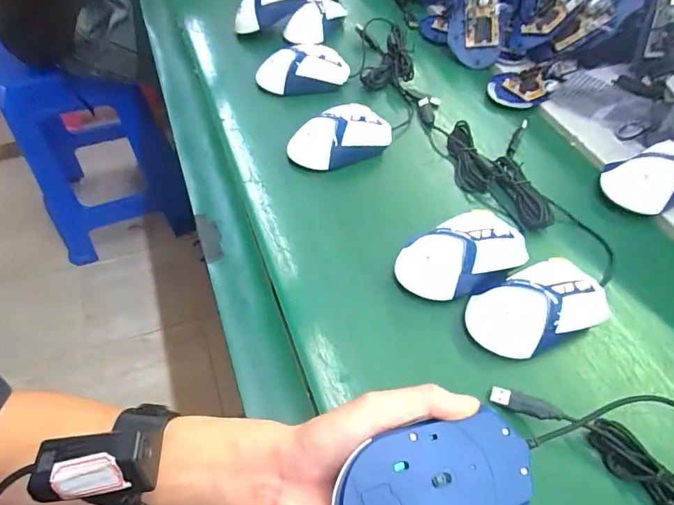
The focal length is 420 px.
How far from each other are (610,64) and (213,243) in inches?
27.26

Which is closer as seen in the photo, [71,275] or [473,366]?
[473,366]

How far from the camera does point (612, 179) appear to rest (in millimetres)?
514

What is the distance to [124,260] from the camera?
1306 millimetres

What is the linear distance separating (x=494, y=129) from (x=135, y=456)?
556mm

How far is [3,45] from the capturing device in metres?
1.016

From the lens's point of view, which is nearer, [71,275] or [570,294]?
[570,294]

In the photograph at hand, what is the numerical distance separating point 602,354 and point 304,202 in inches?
12.26

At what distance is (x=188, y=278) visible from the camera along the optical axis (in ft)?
4.420

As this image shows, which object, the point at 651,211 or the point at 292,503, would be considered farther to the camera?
the point at 651,211

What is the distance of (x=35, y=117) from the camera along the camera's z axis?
107.7 cm

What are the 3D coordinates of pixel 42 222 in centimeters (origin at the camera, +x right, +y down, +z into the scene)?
(-105.2, -10.8, 141.8)

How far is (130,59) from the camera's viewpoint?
0.990 meters

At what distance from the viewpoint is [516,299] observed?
36.5 cm

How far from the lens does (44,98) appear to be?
102.7 centimetres

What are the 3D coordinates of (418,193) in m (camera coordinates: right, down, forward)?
(0.091, -0.067, 0.508)

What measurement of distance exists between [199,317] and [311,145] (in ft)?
2.718

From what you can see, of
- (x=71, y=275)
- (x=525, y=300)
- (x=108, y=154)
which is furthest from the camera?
(x=108, y=154)

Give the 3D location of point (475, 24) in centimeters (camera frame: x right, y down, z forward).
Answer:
(20.8, -34.8, 69.5)

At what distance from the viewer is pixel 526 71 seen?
667 mm

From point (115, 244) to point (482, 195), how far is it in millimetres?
1221

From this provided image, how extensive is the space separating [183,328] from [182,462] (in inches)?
39.29

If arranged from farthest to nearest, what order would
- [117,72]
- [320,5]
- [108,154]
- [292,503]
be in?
[108,154] → [117,72] → [320,5] → [292,503]
